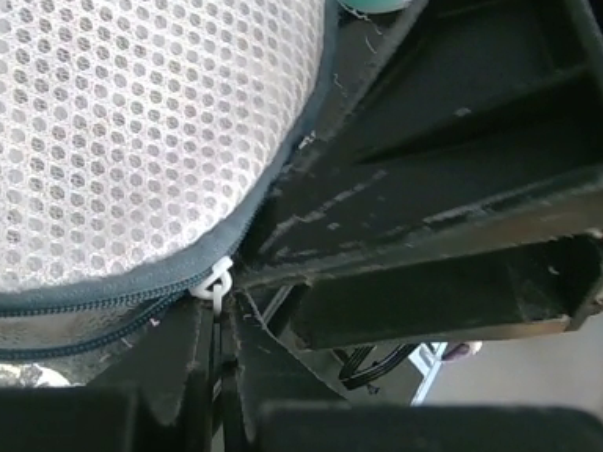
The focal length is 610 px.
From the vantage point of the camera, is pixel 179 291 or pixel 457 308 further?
pixel 457 308

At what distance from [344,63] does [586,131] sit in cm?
25.6

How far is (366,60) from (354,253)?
272 mm

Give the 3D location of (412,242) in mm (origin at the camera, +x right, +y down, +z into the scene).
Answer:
(22, 3, 125)

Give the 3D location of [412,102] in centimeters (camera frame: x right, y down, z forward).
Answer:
(2.4, -2.7, 13.9)

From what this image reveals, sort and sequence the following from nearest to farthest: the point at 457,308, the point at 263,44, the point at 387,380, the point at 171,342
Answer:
the point at 171,342 → the point at 263,44 → the point at 457,308 → the point at 387,380

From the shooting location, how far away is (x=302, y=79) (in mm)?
156

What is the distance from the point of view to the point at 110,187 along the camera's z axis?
4.77 inches

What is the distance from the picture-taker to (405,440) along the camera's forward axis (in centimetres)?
3.7

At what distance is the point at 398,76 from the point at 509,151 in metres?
0.031

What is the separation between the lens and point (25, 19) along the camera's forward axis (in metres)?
0.116

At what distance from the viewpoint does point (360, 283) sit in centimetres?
18.6

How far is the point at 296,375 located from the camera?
93 mm

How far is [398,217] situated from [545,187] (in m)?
0.029

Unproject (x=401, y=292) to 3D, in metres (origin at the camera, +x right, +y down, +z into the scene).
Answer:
(0.028, 0.019, 0.181)

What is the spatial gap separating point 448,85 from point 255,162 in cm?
4.6

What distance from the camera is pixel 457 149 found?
5.23 inches

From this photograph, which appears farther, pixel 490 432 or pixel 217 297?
pixel 217 297

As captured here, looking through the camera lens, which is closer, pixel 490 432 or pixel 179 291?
pixel 490 432

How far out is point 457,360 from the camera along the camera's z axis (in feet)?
1.445

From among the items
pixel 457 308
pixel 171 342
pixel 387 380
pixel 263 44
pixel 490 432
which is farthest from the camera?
pixel 387 380

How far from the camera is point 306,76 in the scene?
0.518 ft

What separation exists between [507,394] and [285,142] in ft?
1.326
